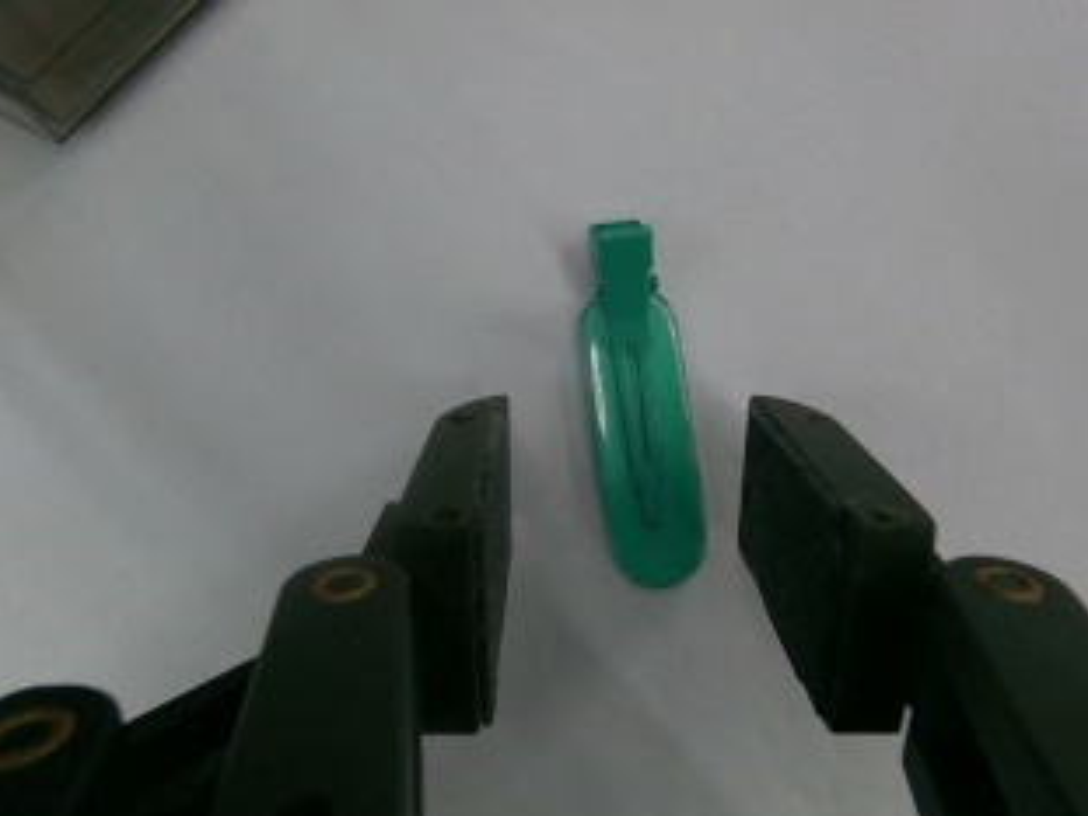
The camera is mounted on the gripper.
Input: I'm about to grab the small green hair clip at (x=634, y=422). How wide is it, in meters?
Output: Probably around 0.015 m.
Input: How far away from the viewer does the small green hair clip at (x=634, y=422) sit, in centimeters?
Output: Approximately 11.1 cm.
